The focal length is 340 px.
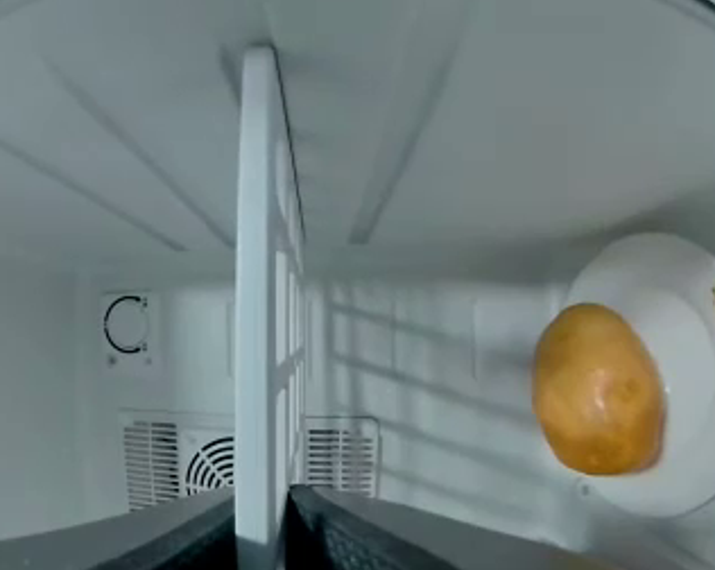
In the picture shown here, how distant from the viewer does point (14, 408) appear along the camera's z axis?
14.1 centimetres

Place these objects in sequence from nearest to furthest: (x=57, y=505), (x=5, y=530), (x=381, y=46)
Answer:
(x=381, y=46) < (x=5, y=530) < (x=57, y=505)

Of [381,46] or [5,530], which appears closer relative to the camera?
[381,46]

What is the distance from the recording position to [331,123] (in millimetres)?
112

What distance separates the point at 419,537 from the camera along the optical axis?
0.07 m

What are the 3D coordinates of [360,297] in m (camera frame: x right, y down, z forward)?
(0.003, 0.009, 0.240)

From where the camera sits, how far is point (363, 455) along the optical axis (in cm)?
22.7

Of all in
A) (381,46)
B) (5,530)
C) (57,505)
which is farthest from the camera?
(57,505)

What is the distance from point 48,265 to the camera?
0.590 feet

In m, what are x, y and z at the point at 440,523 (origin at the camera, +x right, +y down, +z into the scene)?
(0.024, 0.061, 0.079)

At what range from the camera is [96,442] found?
201 millimetres

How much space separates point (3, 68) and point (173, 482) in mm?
267

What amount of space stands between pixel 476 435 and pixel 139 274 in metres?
0.28

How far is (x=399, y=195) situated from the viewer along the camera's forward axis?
0.514 ft

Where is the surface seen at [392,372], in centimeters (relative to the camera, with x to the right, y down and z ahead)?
(2.6, 6.0, 23.6)

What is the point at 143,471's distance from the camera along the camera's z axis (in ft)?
0.67

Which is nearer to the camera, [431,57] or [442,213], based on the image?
[431,57]

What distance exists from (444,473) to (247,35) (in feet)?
0.88

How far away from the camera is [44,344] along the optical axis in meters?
0.17

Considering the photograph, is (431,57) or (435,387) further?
(435,387)

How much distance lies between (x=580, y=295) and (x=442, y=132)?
150mm

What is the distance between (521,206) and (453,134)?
7.4 centimetres

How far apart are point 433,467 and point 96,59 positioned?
27.7 centimetres
